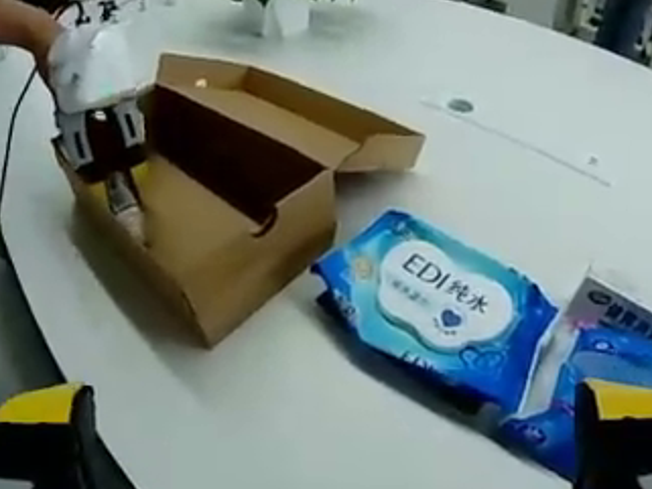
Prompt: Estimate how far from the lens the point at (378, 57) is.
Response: 0.716 m

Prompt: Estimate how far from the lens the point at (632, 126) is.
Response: 0.553 m

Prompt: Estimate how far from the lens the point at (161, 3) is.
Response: 1.150 m

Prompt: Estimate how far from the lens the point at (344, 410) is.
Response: 0.292 m

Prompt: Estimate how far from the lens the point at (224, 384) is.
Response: 0.307 m

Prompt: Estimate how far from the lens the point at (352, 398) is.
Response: 0.298 m

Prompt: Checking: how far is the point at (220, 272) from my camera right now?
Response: 0.293 m

